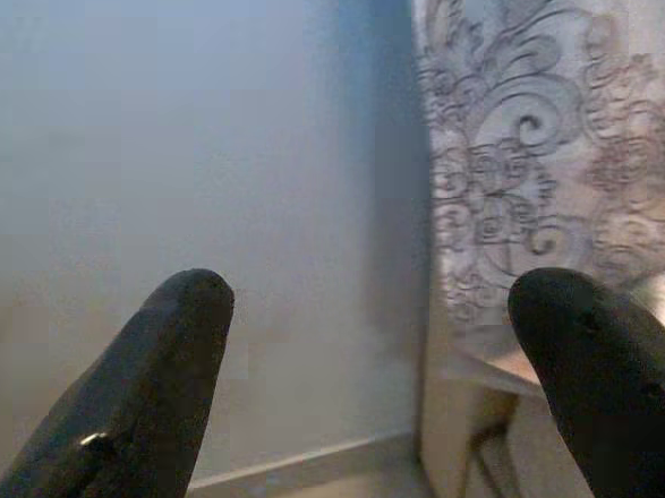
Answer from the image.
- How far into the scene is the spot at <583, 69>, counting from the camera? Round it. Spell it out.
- eleven inches
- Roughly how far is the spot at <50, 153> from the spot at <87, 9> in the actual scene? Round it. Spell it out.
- five inches
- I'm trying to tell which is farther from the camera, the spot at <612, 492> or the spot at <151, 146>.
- the spot at <151, 146>
